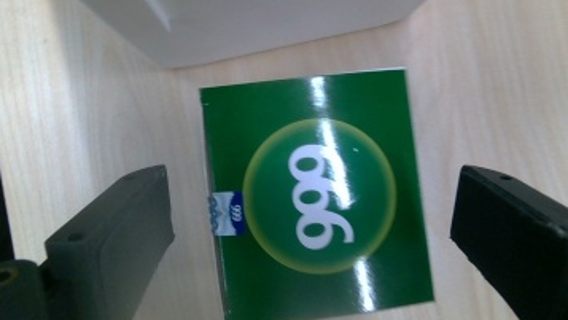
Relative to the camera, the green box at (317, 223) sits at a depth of 12.1 cm.
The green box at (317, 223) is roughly 7.4 cm across.
